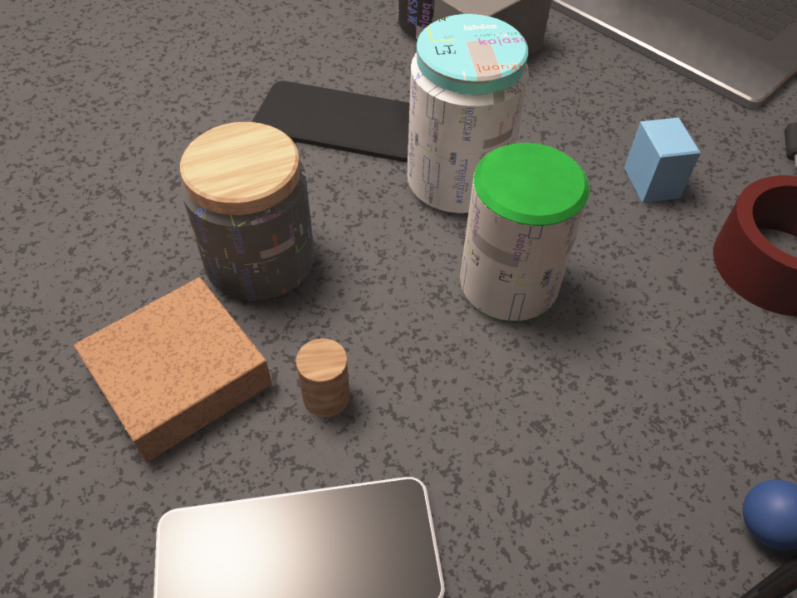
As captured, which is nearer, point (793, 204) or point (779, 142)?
point (793, 204)

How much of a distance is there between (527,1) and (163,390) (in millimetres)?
472

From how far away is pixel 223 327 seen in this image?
486 millimetres

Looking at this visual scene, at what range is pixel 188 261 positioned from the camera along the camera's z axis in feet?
1.84

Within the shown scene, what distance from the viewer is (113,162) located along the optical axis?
62.5 cm

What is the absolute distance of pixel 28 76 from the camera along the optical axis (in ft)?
2.27

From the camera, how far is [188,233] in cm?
57.8

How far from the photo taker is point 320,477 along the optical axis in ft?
1.50

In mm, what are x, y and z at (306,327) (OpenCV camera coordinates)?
(-66, 21, 526)

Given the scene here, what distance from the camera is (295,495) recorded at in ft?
1.45

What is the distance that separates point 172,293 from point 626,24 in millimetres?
532

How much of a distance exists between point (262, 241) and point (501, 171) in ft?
0.53

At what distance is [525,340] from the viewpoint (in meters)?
0.52

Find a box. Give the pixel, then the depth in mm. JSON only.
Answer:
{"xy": [173, 367], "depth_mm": 467}

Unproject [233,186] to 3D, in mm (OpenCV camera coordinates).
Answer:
(-104, -71, 462)

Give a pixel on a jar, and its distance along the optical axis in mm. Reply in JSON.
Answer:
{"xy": [248, 209], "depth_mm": 463}

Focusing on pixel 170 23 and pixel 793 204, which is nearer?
pixel 793 204

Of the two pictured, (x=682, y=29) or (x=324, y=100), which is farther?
(x=682, y=29)

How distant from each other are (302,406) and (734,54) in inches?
21.63
